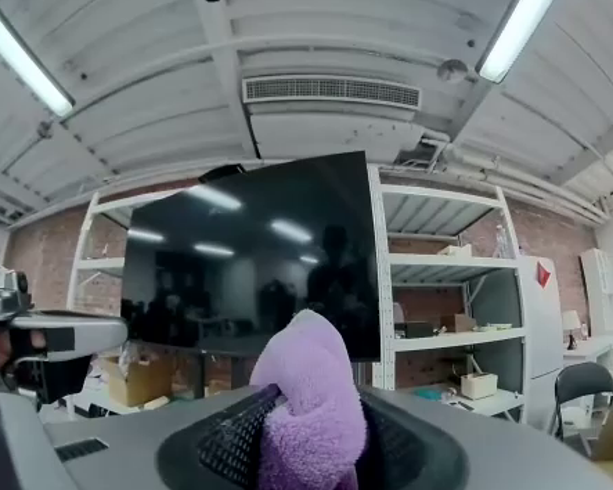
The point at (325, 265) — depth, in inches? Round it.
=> About 27 inches
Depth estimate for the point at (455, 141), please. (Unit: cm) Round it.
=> About 176 centimeters
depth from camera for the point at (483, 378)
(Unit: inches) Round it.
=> About 33 inches
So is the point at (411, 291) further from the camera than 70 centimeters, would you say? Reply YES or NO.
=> YES
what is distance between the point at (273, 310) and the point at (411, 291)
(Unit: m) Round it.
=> About 1.36 meters
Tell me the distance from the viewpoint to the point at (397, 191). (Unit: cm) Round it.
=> About 121 centimeters
